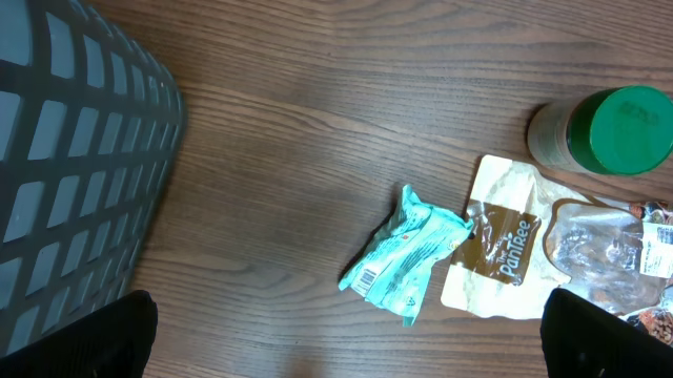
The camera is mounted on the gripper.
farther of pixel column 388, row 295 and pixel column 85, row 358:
Pixel column 388, row 295.
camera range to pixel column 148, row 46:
31.6 cm.
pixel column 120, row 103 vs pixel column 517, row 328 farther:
Pixel column 517, row 328.
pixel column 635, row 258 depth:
31.3 cm.
